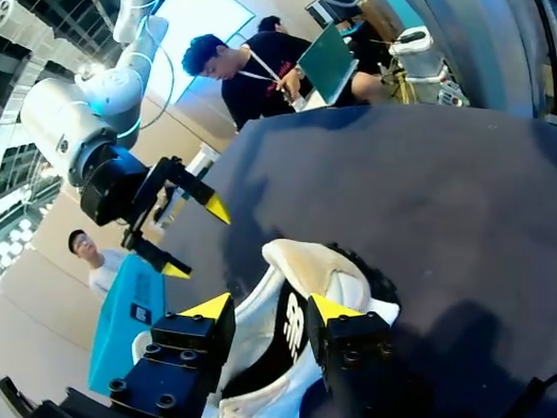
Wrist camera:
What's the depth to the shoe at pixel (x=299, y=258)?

Approximately 0.133 meters

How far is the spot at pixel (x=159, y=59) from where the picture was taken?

Approximately 1.355 meters

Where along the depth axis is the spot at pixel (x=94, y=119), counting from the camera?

Approximately 0.195 meters

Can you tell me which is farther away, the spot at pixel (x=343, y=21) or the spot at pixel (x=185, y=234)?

The spot at pixel (x=343, y=21)

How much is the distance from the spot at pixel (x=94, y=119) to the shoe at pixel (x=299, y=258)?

Approximately 0.289 meters

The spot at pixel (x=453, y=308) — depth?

Approximately 0.129 meters

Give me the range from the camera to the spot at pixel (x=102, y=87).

Approximately 0.246 meters

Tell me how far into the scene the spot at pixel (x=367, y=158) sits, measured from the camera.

Approximately 0.303 meters

